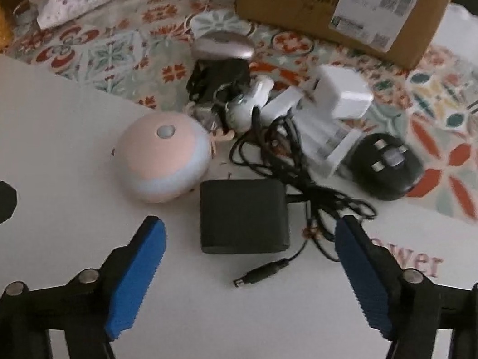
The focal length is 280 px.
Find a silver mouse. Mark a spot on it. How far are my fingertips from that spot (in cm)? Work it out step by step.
Where the fingertips would meet: pixel (252, 223), depth ≈ 12.9 cm
Silver mouse: pixel (214, 45), depth ≈ 25.1 cm
Ahead = object depth − fingertip depth = 25.1 − 12.9 = 12.2 cm
Right of the fingertips ≈ -3.5 cm
Down from the fingertips ≈ -13.1 cm
Total distance = √(ahead² + right² + down²) = √(12.2² + (-3.5)² + (-13.1)²) = 18.2 cm
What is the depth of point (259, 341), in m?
0.140
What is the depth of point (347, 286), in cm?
16.0
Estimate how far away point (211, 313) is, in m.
0.149
